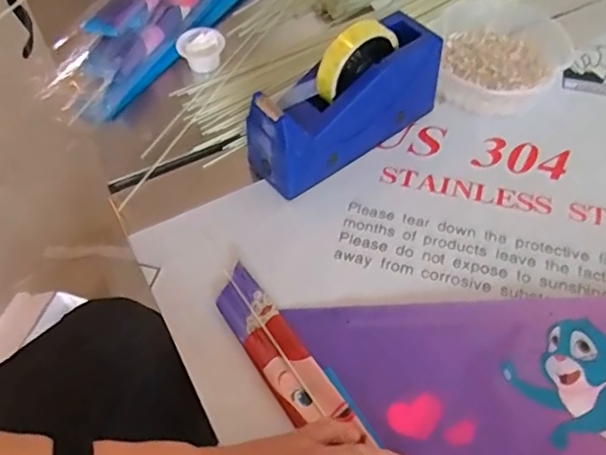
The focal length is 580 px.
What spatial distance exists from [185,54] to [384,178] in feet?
0.882

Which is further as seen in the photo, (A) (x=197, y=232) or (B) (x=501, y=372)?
(A) (x=197, y=232)

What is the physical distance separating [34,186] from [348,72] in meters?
0.787

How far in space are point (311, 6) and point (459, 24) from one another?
189mm

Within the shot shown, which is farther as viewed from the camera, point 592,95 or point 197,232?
point 592,95

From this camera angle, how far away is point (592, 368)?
46.5cm

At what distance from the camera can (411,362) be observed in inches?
18.53

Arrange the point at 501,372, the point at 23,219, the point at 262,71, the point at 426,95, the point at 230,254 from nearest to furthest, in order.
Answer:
1. the point at 501,372
2. the point at 230,254
3. the point at 426,95
4. the point at 262,71
5. the point at 23,219

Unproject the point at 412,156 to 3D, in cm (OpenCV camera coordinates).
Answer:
(11.4, -7.4, 60.4)

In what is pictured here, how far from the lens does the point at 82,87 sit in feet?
1.970

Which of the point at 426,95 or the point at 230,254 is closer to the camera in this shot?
the point at 230,254

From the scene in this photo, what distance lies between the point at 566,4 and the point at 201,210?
1.812 ft

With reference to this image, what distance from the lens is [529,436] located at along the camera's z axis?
437 mm

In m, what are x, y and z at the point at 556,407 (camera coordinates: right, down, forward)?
(0.196, 0.139, 0.449)

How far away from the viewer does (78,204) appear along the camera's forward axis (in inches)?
42.77

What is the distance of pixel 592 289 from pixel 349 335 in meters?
0.217

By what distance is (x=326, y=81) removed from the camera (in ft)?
1.732

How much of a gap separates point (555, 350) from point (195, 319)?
0.988 feet

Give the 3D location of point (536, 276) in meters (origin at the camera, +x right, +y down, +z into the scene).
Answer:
(0.208, 0.043, 0.518)

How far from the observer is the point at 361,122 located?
553 mm

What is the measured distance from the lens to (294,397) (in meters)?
0.453

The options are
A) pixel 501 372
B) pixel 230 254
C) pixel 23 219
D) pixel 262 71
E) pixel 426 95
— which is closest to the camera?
pixel 501 372

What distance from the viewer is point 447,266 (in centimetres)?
52.6
